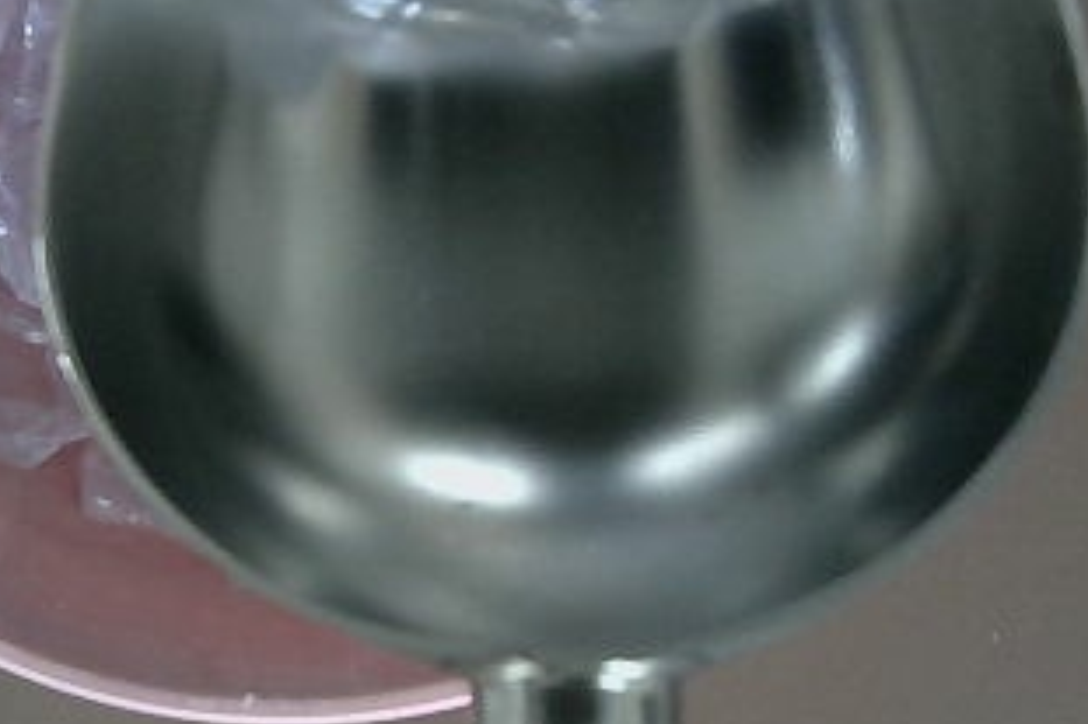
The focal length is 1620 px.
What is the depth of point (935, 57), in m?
0.15
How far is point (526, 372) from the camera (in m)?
0.15
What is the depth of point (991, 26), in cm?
15.1
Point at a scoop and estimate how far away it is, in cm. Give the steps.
Pixel: (547, 358)
Opposite edges: (92, 412), (1019, 412)
Size in pixels = 1019 - 92 = 927 px
Physical size: about 8.2 cm
Depth = focal length * physical size / size in pixels = 1620 * 8.2 / 927 = 14.3 cm
